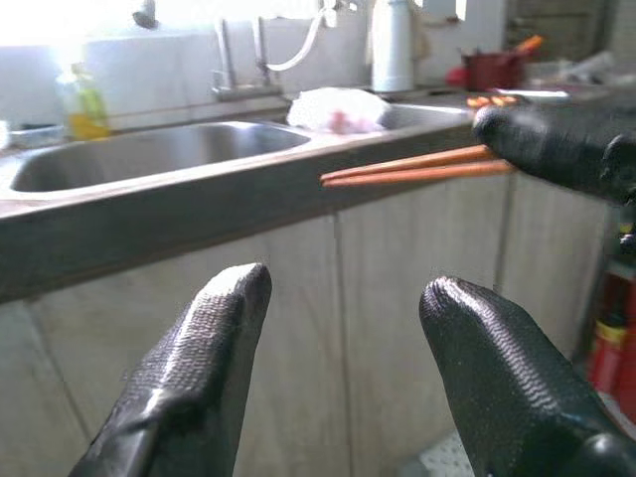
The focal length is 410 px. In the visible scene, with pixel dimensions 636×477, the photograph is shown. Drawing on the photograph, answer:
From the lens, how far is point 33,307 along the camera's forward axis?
0.432 meters

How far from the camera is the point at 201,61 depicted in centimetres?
92.1

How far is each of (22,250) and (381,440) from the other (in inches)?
29.72

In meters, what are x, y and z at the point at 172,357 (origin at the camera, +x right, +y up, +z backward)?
(-0.023, -0.019, -0.062)

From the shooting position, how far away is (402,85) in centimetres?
103.9

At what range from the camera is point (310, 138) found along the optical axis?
674mm

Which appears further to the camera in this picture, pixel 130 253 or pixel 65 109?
pixel 65 109

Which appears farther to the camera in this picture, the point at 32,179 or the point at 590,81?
the point at 590,81

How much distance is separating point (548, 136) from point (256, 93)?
0.841 metres

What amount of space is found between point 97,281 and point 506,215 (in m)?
0.719

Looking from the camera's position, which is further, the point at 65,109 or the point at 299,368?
the point at 65,109

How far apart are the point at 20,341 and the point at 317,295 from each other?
373mm

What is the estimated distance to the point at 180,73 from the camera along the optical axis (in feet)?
2.975

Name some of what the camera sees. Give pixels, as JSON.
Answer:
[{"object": "chopsticks", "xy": [417, 167]}]

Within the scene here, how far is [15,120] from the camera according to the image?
792 mm

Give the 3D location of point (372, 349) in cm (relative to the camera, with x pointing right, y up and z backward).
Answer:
(9.5, -20.6, -73.2)

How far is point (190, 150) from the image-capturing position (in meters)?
0.906

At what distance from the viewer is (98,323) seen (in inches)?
18.60
